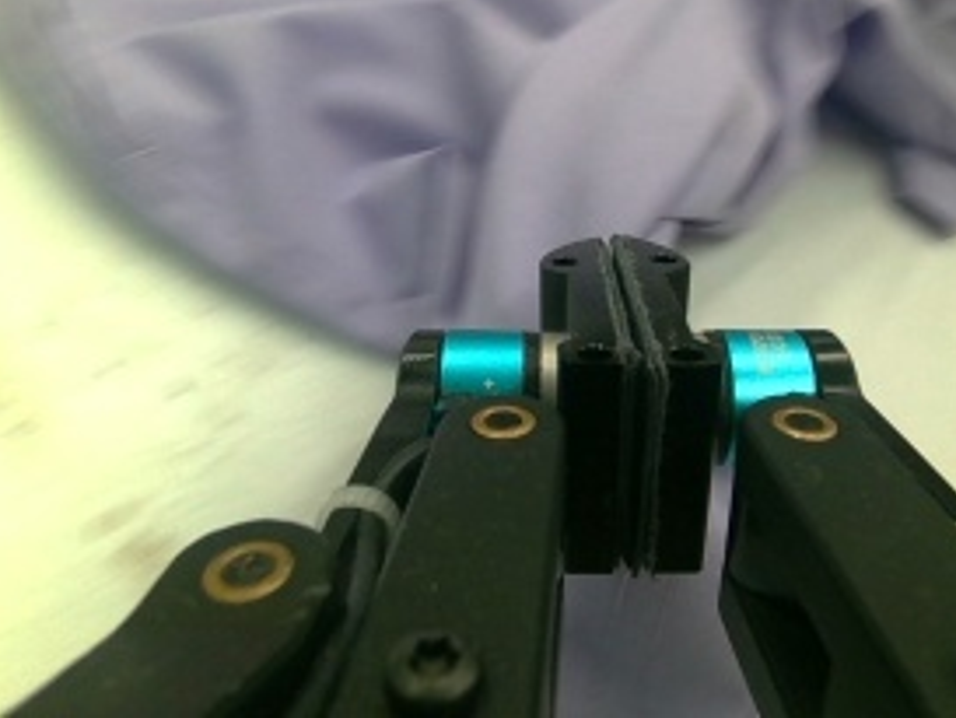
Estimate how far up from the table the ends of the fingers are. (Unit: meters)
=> 0.048
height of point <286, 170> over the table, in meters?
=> 0.000
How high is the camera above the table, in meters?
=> 0.138
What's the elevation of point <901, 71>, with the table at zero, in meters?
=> 0.019
